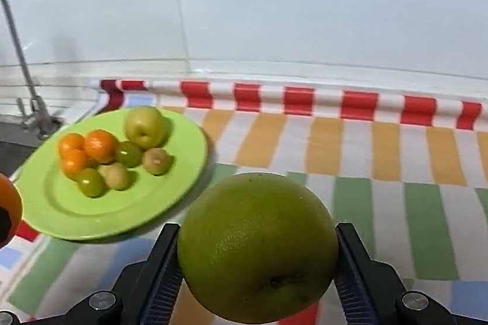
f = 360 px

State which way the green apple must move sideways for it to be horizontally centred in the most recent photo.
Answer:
right
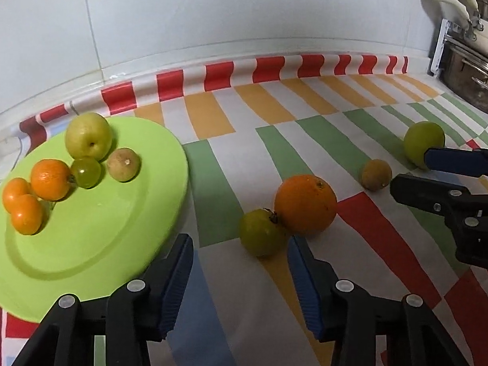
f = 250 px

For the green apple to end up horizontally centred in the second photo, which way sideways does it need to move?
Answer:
left
